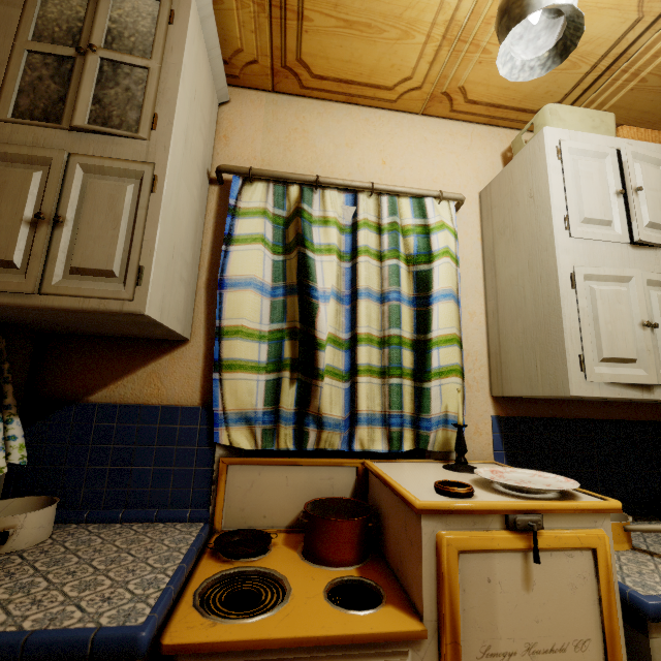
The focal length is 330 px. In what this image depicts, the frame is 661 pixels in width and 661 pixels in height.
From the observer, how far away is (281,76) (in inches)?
67.1

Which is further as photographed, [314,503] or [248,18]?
[248,18]

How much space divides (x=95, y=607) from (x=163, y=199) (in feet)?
3.69

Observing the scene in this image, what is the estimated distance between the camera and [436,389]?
1.48 meters

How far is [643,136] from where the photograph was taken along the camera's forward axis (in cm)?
161

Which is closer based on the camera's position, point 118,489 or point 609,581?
point 609,581

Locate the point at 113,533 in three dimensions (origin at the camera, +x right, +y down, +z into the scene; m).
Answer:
(-0.78, 0.73, 1.18)

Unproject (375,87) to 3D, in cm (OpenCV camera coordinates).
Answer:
(24, -128, 174)

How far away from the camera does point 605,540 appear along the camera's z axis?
3.00ft

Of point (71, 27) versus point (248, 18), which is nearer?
point (71, 27)

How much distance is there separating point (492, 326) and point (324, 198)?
105cm

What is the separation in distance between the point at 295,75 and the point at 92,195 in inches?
48.6

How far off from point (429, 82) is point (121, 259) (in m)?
1.71

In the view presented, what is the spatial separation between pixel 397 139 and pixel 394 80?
0.27 m

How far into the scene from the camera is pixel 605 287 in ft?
4.15

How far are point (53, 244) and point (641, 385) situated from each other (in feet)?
6.76

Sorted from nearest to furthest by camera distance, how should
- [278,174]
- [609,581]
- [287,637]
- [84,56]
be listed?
[287,637] → [609,581] → [84,56] → [278,174]

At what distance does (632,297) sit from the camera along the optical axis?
126 cm

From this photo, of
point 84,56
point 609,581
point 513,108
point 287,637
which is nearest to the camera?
point 287,637

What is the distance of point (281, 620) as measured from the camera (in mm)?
821

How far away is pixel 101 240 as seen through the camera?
103cm

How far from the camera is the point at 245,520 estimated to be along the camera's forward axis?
4.39 feet

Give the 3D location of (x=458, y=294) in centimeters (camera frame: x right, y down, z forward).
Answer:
(63, -18, 163)
